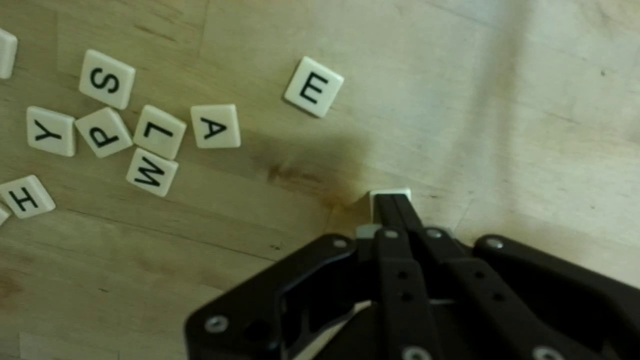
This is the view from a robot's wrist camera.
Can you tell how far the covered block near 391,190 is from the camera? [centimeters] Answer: 17.2 centimeters
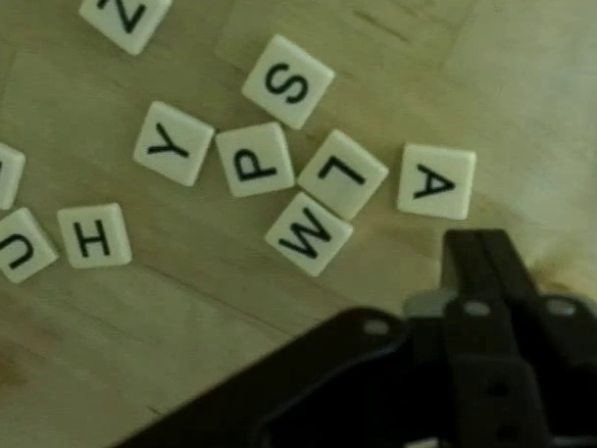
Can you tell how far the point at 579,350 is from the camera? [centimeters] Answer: 11.0 centimeters
